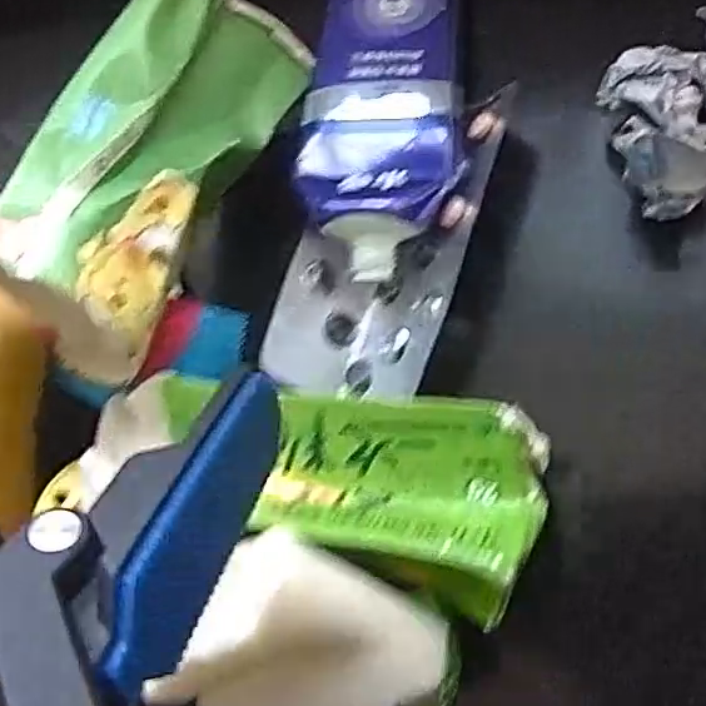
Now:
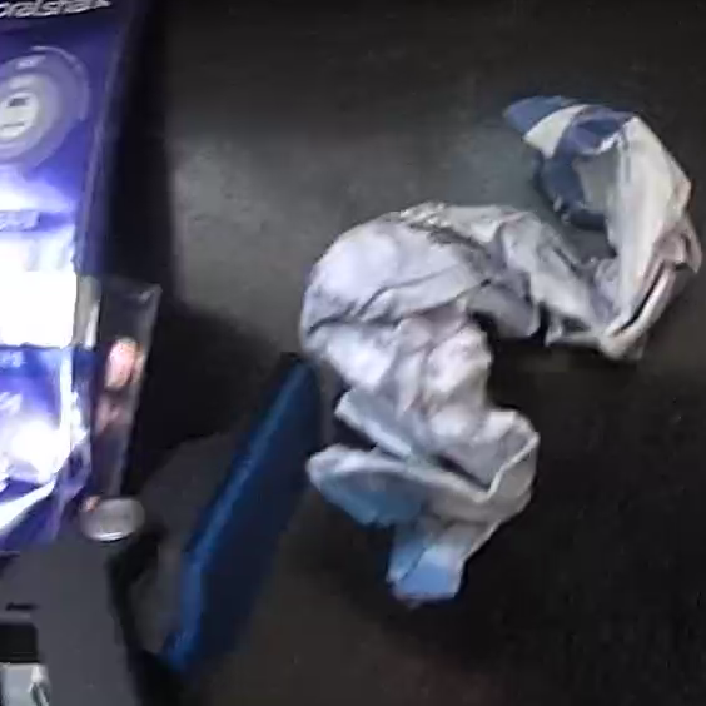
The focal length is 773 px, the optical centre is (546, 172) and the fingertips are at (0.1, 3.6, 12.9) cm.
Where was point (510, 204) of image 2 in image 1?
[701, 52]
